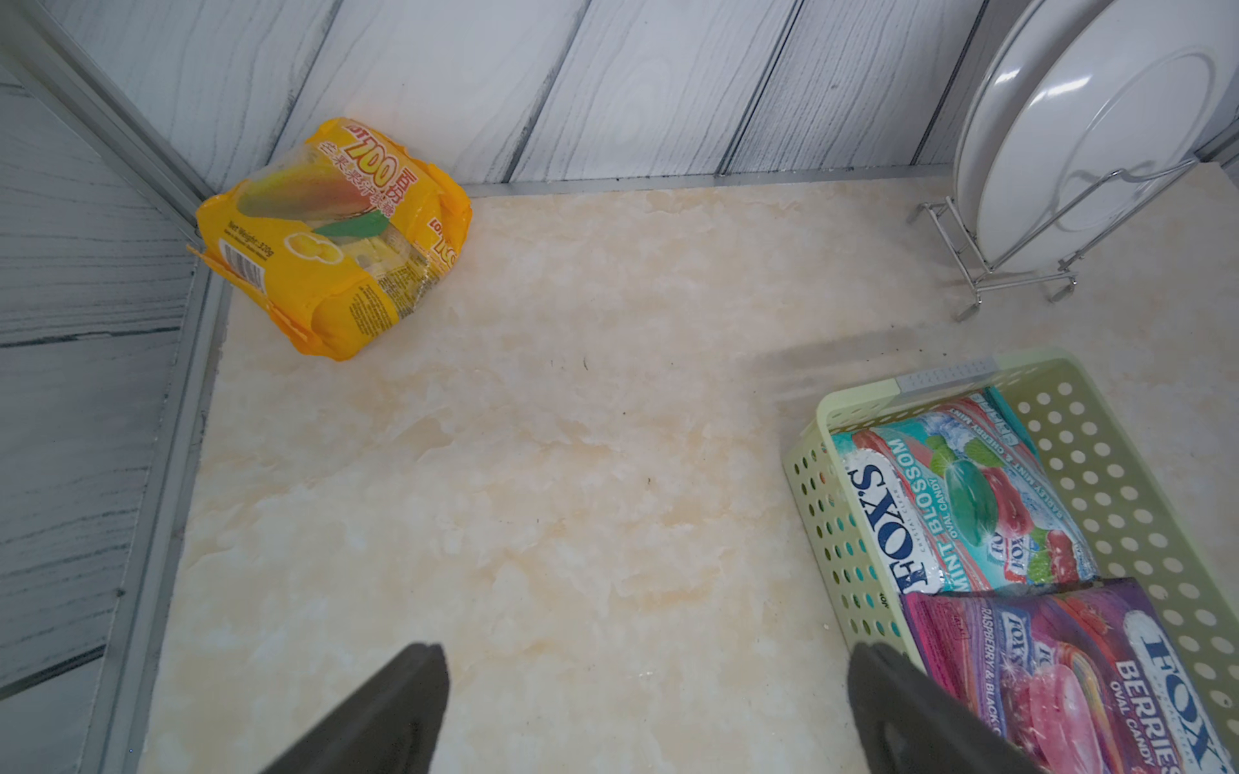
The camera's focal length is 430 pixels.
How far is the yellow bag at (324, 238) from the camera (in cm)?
31.2
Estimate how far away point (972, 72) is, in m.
0.419
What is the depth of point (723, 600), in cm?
30.7
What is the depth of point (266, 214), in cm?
31.1
